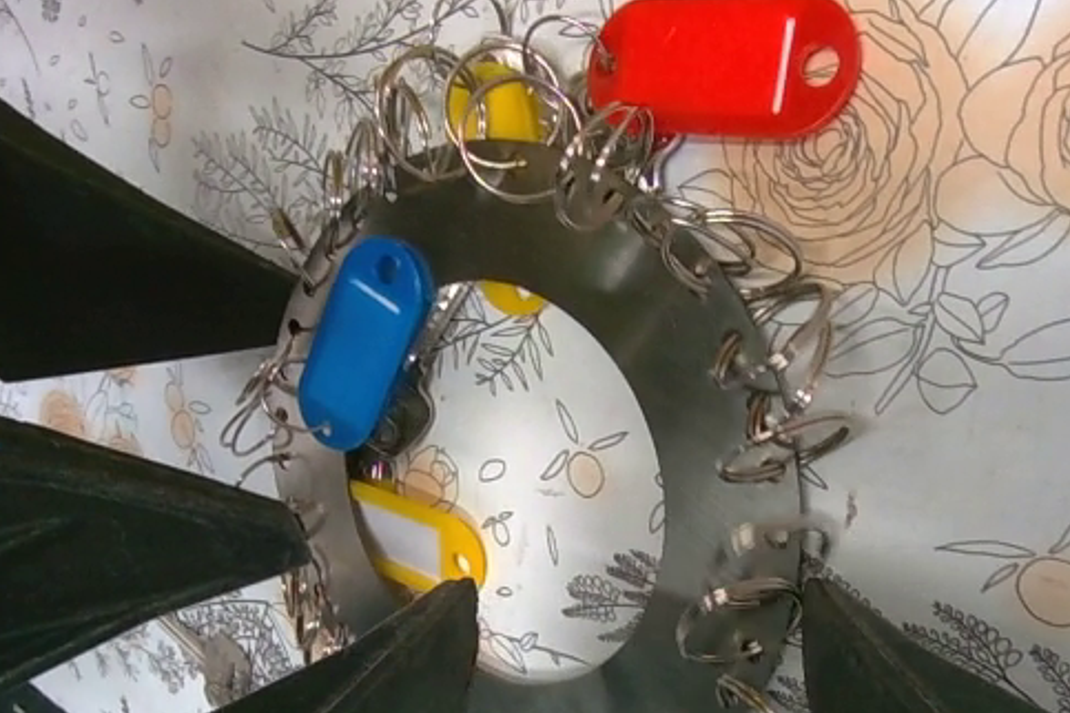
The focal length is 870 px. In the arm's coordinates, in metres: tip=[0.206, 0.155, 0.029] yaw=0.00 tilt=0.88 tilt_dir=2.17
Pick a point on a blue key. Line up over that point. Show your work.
Blue key: at (382, 295)
Where the gripper would land: (694, 574)
Gap right in the image ≈ -0.070 m
Gap up in the image ≈ 0.053 m
Image right, in the arm's axes = (cos(yaw), sin(yaw)) = (cos(0.00), sin(0.00)) = (1.000, 0.000)
Image up, in the arm's axes = (-sin(yaw), cos(yaw)) = (0.000, 1.000)
Move = gap right × image right + gap up × image up = -0.070 × (1.000, 0.000) + 0.053 × (0.000, 1.000) = (-0.070, 0.053) m
Goal = tip + move = (0.206, 0.155) + (-0.070, 0.053) = (0.136, 0.208) m
Length of the move = √((-0.070)² + 0.053²) = 0.088 m
Lined up before the move (within 0.02 m)? 0.088 ≥ 0.02, so no
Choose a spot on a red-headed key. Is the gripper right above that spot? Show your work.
Red-headed key: at (716, 63)
Where the gripper would land: (694, 574)
Gap right in the image ≈ 0.006 m
Gap up in the image ≈ 0.088 m
Image right, in the arm's axes = (cos(yaw), sin(yaw)) = (cos(0.00), sin(0.00)) = (1.000, 0.000)
Image up, in the arm's axes = (-sin(yaw), cos(yaw)) = (0.000, 1.000)
Move = gap right × image right + gap up × image up = 0.006 × (1.000, 0.000) + 0.088 × (0.000, 1.000) = (0.006, 0.088) m
Goal = tip + move = (0.206, 0.155) + (0.006, 0.088) = (0.212, 0.243) m
Length of the move = √(0.006² + 0.088²) = 0.088 m
Lined up (within 0.02 m)? 0.088 ≥ 0.02, so no
